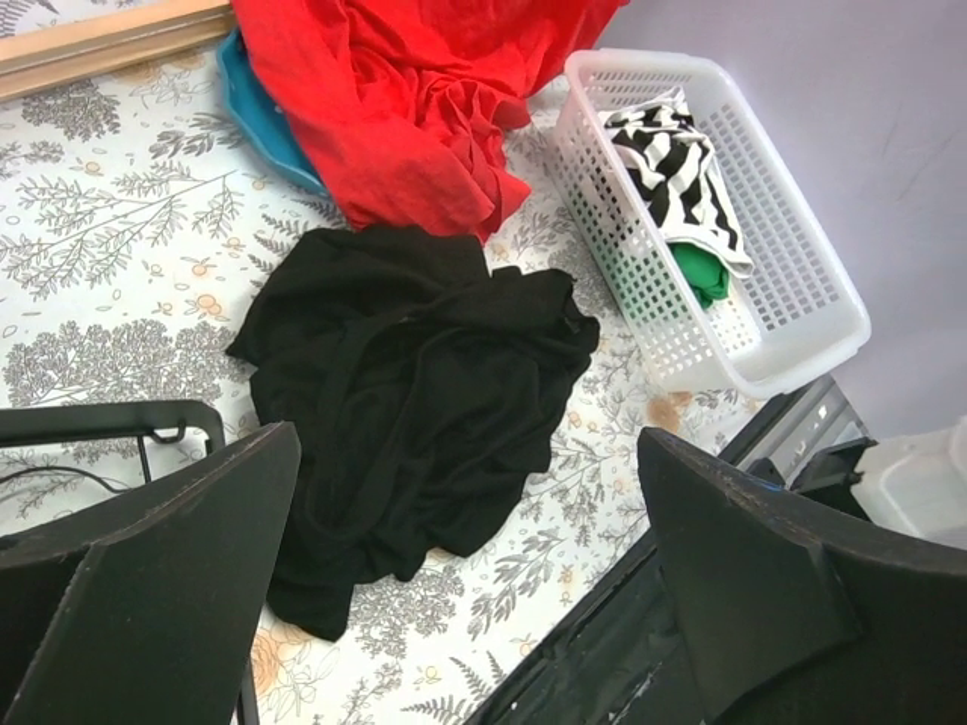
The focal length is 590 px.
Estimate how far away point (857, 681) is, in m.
0.067
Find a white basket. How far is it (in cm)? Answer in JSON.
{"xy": [790, 320], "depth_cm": 65.0}
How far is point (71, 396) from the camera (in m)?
0.340
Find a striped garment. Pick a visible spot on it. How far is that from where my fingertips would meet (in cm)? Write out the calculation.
Where the fingertips would meet: pixel (466, 439), depth ≈ 14.9 cm
Striped garment: pixel (667, 157), depth ≈ 55.6 cm
Forward = object depth - fingertip depth = 55.6 - 14.9 = 40.7 cm
Right of the fingertips ≈ 18.6 cm
Down from the fingertips ≈ -21.6 cm
Straight-line distance = √(forward² + right² + down²) = √(40.7² + 18.6² + (-21.6)²) = 49.7 cm
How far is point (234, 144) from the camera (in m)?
0.450
